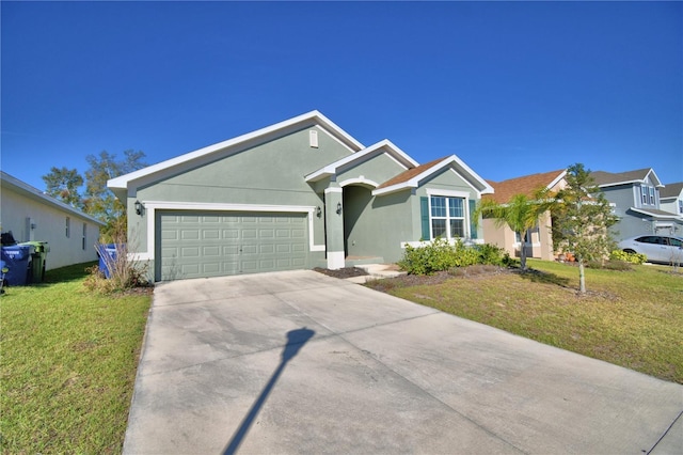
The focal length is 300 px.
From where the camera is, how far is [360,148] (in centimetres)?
1422

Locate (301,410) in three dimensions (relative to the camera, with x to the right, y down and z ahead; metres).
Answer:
(-0.38, 1.73, 2.83)

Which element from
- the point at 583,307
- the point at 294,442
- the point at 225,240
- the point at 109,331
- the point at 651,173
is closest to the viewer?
the point at 294,442

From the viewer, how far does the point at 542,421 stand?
269 centimetres

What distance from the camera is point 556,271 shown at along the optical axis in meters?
11.6

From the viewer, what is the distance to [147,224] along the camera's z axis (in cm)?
979

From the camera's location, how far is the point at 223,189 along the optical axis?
36.4ft

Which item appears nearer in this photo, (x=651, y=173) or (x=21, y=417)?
(x=21, y=417)

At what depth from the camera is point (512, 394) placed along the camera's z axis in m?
3.14

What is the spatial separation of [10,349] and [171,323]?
200cm

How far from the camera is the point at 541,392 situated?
3.18 m

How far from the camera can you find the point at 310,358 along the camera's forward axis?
401 centimetres

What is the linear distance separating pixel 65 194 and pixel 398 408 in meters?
41.7

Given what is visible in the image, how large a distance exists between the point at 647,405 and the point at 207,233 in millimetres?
11215

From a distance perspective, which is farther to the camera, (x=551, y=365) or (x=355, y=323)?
(x=355, y=323)

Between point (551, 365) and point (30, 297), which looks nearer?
point (551, 365)

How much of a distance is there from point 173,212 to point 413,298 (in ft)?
27.7

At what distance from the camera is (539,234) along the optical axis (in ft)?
54.6

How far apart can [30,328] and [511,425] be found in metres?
7.23

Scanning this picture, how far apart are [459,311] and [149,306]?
6881 mm

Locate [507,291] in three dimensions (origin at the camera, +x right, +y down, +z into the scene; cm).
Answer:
(440, 168, 793)

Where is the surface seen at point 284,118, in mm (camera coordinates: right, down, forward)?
(-2389, -4578, 12516)

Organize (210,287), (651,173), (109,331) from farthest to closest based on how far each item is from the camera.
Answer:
(651,173), (210,287), (109,331)
